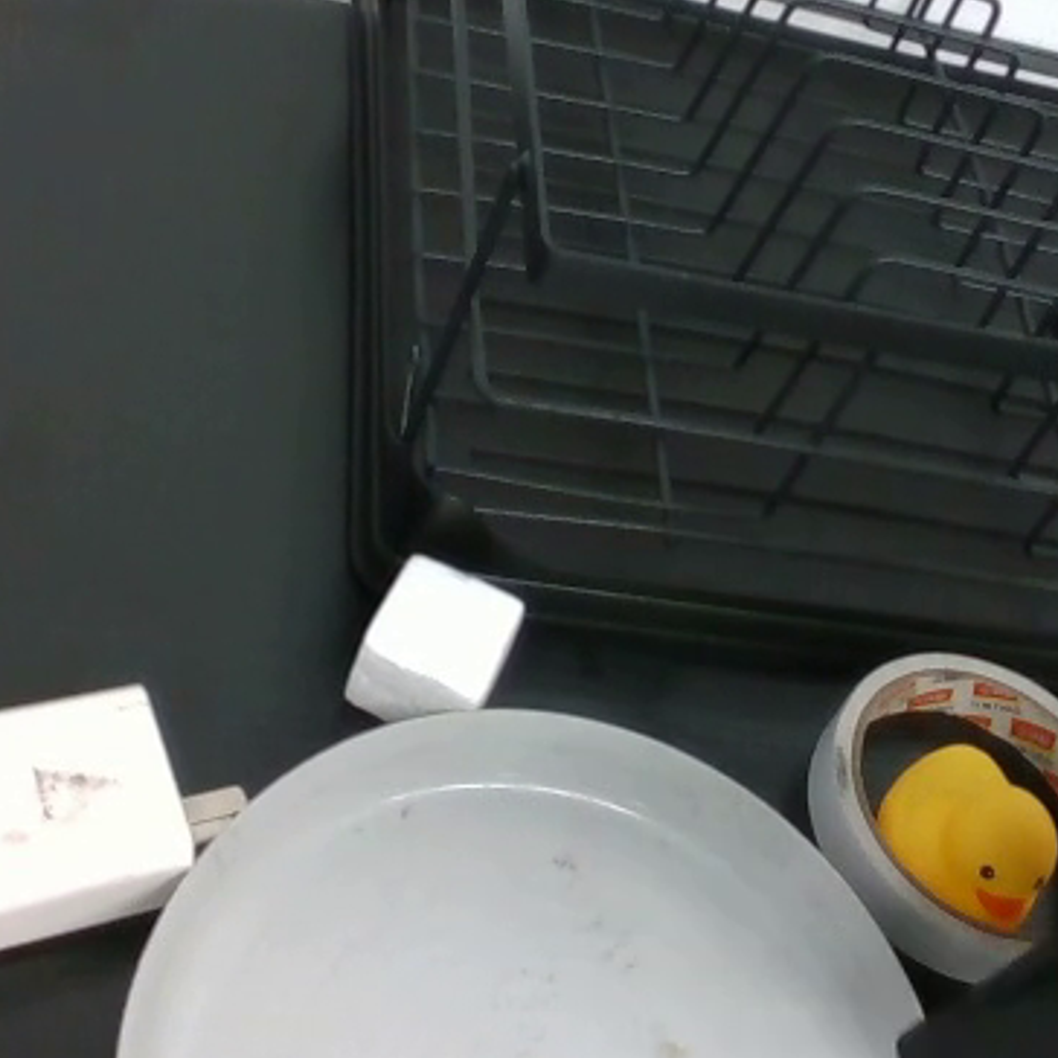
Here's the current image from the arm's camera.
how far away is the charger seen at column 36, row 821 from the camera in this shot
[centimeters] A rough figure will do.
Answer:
38 cm
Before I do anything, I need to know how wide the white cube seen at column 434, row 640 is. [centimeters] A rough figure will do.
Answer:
4 cm
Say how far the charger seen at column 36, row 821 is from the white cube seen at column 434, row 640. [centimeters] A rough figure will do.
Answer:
10 cm
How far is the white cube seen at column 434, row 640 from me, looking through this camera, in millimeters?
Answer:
443 mm
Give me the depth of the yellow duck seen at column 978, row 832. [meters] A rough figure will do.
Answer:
0.47 m
